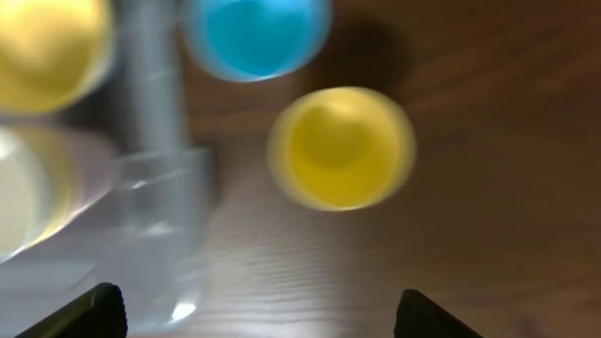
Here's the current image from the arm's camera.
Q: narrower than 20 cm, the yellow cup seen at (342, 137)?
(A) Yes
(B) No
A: A
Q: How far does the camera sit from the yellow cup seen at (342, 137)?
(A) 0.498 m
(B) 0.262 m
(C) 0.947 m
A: B
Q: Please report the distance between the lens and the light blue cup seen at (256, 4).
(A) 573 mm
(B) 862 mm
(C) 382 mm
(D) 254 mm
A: D
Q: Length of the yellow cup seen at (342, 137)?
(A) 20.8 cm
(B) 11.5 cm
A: B
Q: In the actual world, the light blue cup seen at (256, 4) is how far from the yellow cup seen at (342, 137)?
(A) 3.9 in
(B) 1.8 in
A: A
